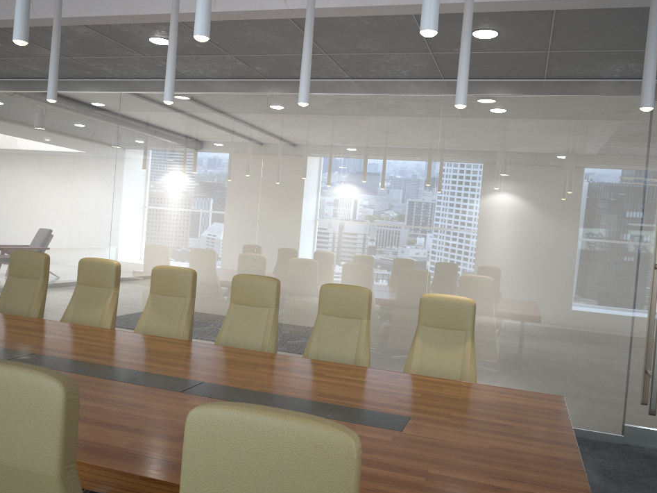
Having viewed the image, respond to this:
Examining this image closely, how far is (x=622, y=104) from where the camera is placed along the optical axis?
597 centimetres

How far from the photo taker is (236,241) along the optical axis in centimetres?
719

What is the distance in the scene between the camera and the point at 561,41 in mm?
4974

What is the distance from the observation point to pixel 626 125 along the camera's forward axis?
19.5 feet

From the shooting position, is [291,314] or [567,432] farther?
[291,314]

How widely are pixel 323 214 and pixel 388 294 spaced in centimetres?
114

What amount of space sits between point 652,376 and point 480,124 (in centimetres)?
291

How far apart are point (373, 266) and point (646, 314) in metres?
2.71

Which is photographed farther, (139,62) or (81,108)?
(81,108)

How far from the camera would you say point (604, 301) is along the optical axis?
19.7 ft

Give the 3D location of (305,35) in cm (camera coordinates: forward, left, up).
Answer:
(394, 15, 135)

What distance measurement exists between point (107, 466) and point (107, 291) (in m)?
3.57

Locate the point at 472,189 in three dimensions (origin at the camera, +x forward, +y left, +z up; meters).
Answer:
(6.39, -1.50, 0.59)

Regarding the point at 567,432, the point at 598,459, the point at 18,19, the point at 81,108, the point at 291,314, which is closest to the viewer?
the point at 18,19

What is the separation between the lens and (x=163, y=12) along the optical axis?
5.00 metres

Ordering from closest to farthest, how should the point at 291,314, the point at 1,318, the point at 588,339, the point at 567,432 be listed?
the point at 567,432
the point at 1,318
the point at 588,339
the point at 291,314

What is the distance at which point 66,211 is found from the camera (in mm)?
7918

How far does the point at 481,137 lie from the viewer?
250 inches

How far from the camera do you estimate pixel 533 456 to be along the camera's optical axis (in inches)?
110

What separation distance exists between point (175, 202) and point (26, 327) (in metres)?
2.95

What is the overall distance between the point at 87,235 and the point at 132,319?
4.05 ft

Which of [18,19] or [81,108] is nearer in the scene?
[18,19]

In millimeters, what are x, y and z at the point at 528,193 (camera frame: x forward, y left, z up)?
(6226, -2016, 536)
